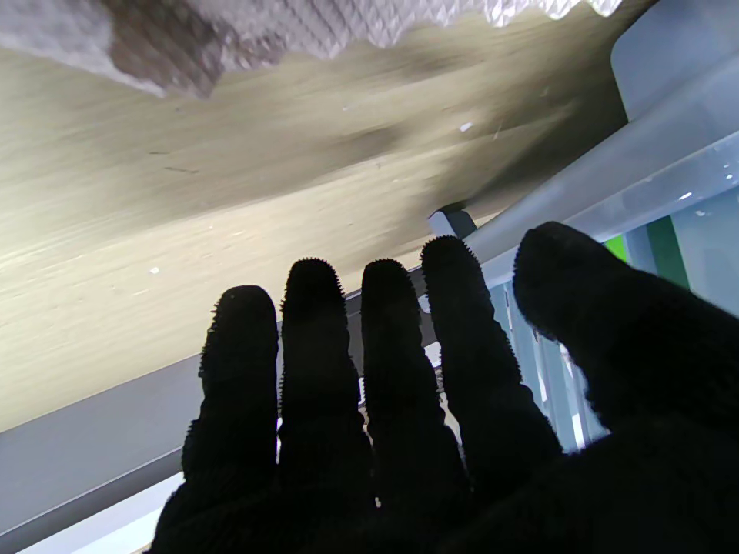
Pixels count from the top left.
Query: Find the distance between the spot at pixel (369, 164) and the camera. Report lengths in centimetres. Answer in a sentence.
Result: From where the picture was taken, the spot at pixel (369, 164) is about 18.2 cm away.
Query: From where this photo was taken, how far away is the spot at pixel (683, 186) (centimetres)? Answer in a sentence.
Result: Looking through the camera, the spot at pixel (683, 186) is about 12.4 cm away.
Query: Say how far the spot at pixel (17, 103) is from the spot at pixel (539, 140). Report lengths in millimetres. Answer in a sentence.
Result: Going straight from the spot at pixel (17, 103) to the spot at pixel (539, 140) covers 241 mm.
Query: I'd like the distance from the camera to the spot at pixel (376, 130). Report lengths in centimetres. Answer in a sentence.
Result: Relative to the camera, the spot at pixel (376, 130) sits at a depth of 15.6 cm.
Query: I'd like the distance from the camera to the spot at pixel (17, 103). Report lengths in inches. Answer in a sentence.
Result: The spot at pixel (17, 103) is at a depth of 3.4 in.
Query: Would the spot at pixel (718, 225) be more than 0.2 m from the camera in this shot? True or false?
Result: False
